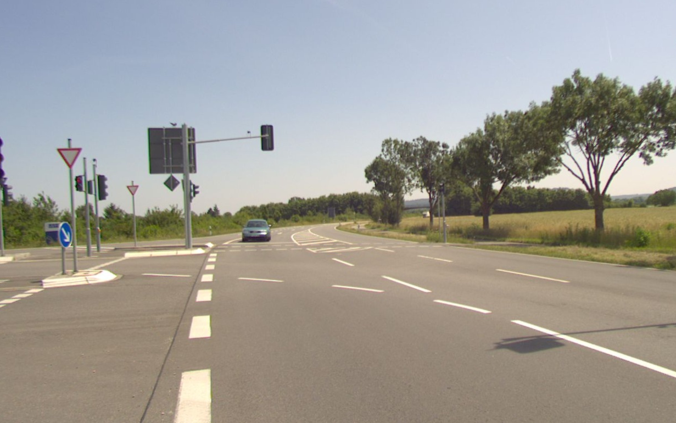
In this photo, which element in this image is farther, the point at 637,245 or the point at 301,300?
the point at 637,245

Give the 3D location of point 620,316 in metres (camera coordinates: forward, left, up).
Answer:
(7.54, -4.03, -1.45)

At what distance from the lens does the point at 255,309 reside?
30.4ft

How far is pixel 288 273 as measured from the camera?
50.5ft

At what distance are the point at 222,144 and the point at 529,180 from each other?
23.8 meters

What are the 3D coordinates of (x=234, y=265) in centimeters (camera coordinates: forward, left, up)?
(1901, 352, -180)

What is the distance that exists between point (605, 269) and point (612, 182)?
1661 centimetres

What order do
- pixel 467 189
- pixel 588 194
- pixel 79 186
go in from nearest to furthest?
pixel 79 186 < pixel 588 194 < pixel 467 189

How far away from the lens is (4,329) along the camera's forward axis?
799 cm

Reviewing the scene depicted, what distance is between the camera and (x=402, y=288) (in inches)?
450

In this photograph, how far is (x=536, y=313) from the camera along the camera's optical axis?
8.03 meters

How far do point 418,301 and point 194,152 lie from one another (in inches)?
834

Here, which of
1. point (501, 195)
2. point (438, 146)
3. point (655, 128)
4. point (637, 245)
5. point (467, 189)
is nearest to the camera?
point (637, 245)

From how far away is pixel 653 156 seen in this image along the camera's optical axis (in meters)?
29.9

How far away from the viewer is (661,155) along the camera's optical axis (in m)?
29.2

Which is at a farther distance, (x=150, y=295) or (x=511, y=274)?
(x=511, y=274)

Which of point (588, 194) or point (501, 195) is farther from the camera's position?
point (501, 195)

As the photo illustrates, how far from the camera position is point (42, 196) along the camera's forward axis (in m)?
53.8

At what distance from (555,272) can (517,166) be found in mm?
25918

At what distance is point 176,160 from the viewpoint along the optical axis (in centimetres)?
2822

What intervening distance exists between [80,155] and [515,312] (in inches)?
443

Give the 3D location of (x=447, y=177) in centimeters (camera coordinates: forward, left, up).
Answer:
(4907, -994, 299)

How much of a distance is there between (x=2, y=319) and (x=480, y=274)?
1032 cm
